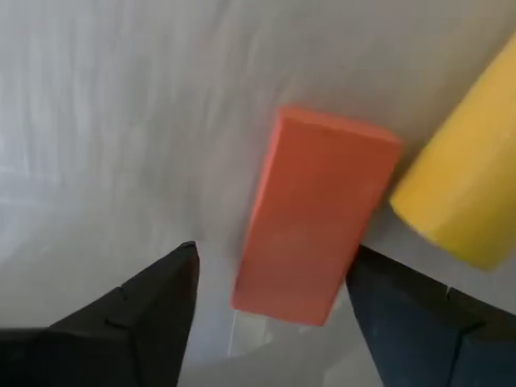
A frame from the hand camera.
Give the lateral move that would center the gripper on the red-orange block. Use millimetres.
8 mm right
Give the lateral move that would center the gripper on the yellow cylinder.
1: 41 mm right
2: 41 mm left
1
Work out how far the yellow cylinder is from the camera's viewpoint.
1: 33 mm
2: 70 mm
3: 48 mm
2
